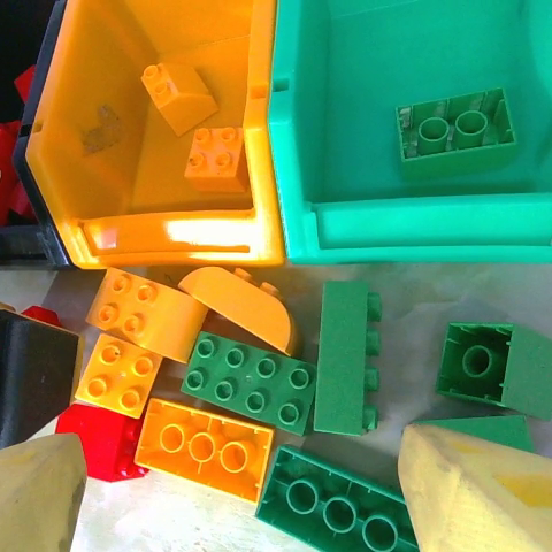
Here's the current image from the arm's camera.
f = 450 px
Operator question: how far should I jog the arm left/right and up/down to center on the green bin at column 414, row 219?
right by 7.2cm / up by 1.7cm
lateral delta fingertips to the loose green legos at column 247, row 385
right by 0.5cm
how far do I still have to push forward to be even with the loose green legos at column 247, row 385
9.8cm
